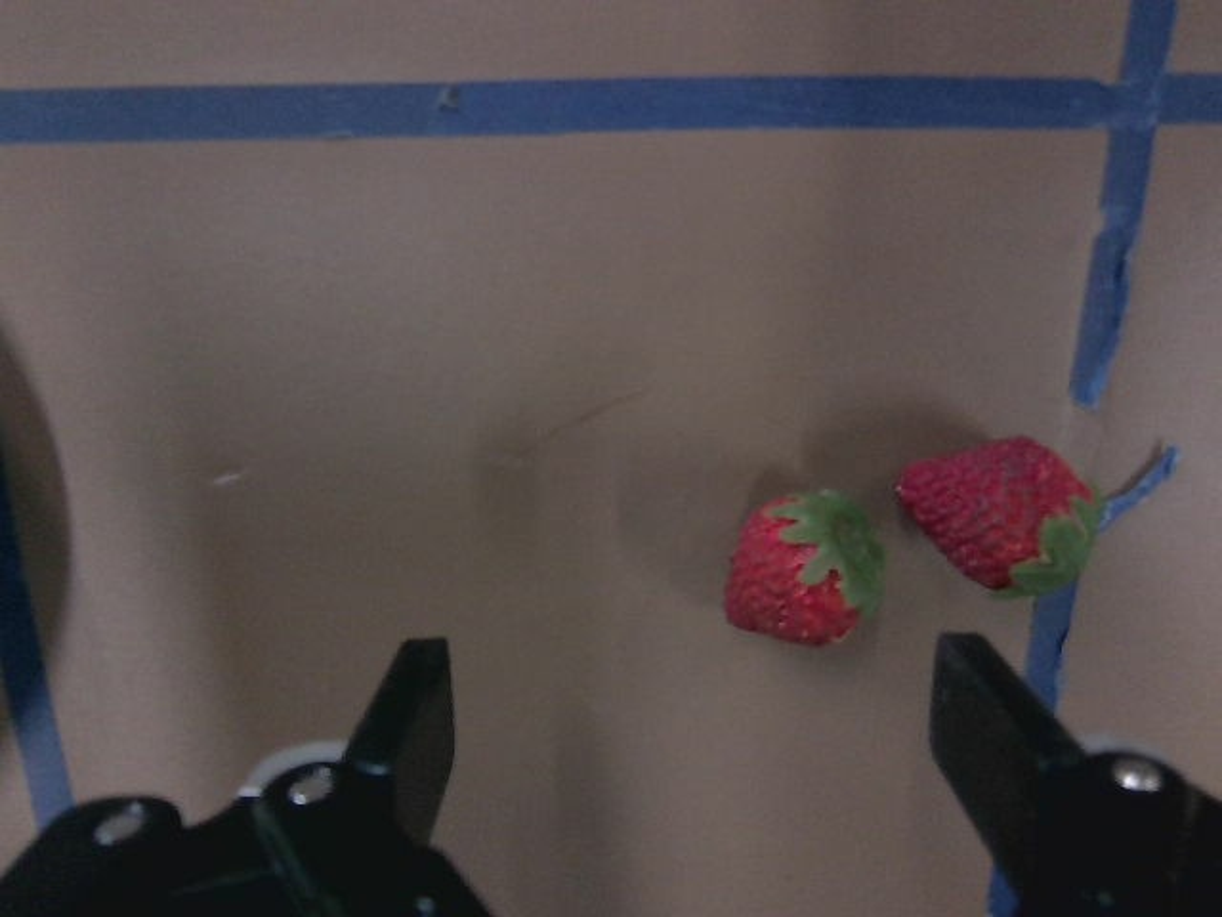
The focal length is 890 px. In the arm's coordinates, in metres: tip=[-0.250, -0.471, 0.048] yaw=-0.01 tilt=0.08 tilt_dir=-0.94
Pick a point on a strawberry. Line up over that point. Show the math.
Strawberry: at (804, 583)
Going straight down, the gripper lands at: (671, 571)
Offset right in the image ~ 0.024 m
Offset up in the image ~ 0.009 m
Image right, in the arm's axes = (cos(yaw), sin(yaw)) = (cos(-0.01), sin(-0.01)) = (1.000, -0.010)
Image up, in the arm's axes = (-sin(yaw), cos(yaw)) = (0.010, 1.000)
Move = offset right * image right + offset up * image up = 0.024 * (1.000, -0.010) + 0.009 * (0.010, 1.000) = (0.024, 0.009) m
Goal = tip + move = (-0.250, -0.471) + (0.024, 0.009) = (-0.226, -0.462) m
Length of the move = sqrt(0.024**2 + 0.009**2) = 0.026 m
Lined up before the move (within 0.02 m)? 0.026 >= 0.02, so no
